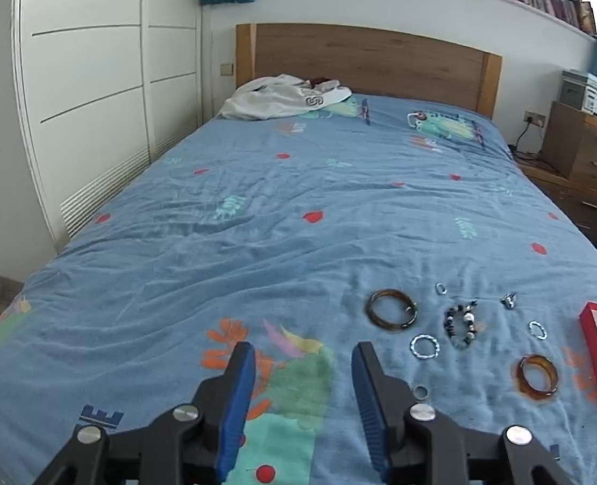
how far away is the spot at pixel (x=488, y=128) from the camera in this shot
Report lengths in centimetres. 141.0 cm.
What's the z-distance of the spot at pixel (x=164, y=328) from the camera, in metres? 0.430 m.
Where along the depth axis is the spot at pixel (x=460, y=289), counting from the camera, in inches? 20.0 in.
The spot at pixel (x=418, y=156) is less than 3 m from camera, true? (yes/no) Yes.
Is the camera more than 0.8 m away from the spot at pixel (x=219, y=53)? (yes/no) Yes.
